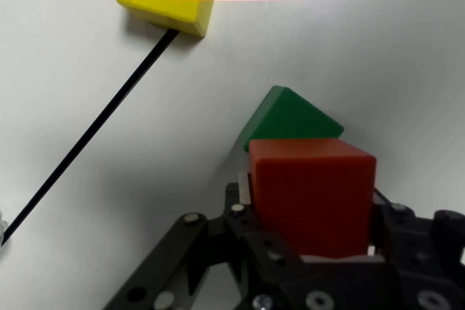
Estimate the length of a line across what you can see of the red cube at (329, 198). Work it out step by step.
Physical span ≈ 5.3 cm
Edges: (252, 198), (372, 198)
Span in pixels = 372 − 252 = 120 px
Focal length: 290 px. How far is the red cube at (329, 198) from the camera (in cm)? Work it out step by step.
Distance from the camera = focal length × physical span / span in pixels = 290 × 5.3 / 120 = 12.8 cm
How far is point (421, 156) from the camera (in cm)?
25.0
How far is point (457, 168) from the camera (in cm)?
25.3
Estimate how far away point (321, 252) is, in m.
0.138
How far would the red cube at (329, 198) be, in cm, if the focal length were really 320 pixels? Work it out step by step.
Distance from the camera = focal length × physical span / span in pixels = 320 × 5.3 / 120 = 14.1 cm
